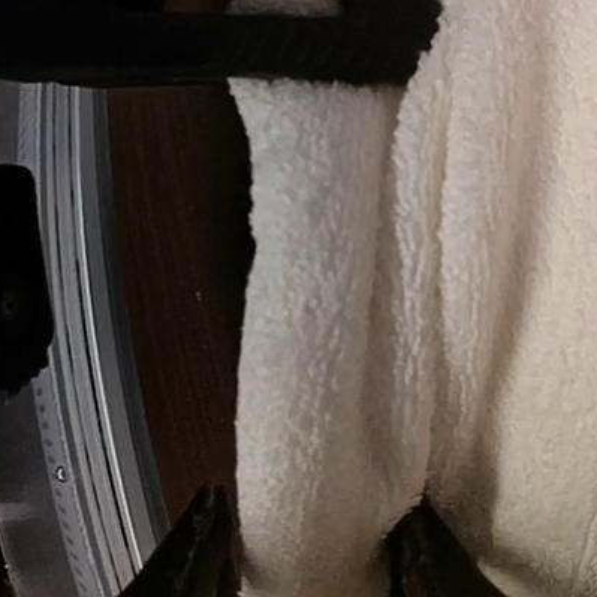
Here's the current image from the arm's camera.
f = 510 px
to point at the towel at pixel (507, 320) how must the gripper move in left right and up down
Answer in centimeters. Digits only. Use signs: + is left and down.
-3.2, -4.3

Work out how far the towel at pixel (507, 320) is from the camera's viewpoint. Answer in centimeters. Digits only.
7.8

